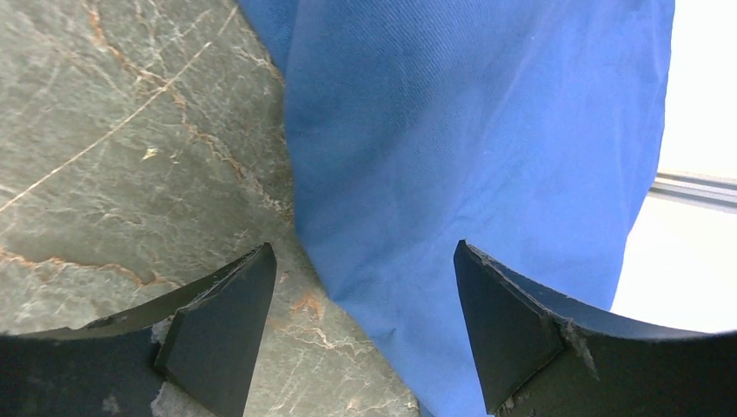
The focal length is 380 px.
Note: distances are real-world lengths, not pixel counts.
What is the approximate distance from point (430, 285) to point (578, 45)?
0.191m

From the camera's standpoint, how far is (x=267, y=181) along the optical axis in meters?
0.144

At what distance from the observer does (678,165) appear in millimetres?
480

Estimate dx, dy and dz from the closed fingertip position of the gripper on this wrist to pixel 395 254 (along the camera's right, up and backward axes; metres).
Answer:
(0.015, -0.005, -0.035)

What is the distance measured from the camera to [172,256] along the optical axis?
0.426 feet

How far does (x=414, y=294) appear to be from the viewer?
21.1 centimetres

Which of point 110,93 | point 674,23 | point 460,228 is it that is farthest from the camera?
point 674,23

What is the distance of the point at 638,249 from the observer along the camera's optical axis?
45.8 centimetres

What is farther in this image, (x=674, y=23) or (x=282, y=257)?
(x=674, y=23)

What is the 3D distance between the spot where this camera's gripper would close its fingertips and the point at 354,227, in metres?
0.013

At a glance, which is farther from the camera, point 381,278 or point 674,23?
point 674,23

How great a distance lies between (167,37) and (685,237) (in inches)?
22.00

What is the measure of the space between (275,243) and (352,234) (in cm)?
3.2

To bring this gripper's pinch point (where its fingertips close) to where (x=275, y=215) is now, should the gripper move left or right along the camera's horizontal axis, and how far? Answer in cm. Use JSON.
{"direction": "left", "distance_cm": 3.5}

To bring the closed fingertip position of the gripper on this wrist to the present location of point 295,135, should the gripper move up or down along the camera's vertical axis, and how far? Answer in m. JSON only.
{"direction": "up", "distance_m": 0.043}

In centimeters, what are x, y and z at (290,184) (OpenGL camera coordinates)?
(-3.1, 1.0, -15.1)

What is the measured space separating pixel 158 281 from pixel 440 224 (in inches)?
5.15

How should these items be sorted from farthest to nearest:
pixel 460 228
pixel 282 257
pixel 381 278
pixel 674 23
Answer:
pixel 674 23, pixel 460 228, pixel 381 278, pixel 282 257

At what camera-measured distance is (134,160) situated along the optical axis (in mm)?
115

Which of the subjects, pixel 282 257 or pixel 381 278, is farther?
pixel 381 278

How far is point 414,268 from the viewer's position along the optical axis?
0.205 meters

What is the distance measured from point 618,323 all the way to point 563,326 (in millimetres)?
12

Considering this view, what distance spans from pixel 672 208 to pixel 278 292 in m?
0.536

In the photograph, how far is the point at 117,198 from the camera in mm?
115

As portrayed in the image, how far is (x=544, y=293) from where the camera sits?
3.73 inches

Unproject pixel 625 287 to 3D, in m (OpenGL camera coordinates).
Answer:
(0.299, -0.090, -0.431)

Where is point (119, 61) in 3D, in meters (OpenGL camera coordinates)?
(-0.070, 0.042, -0.106)
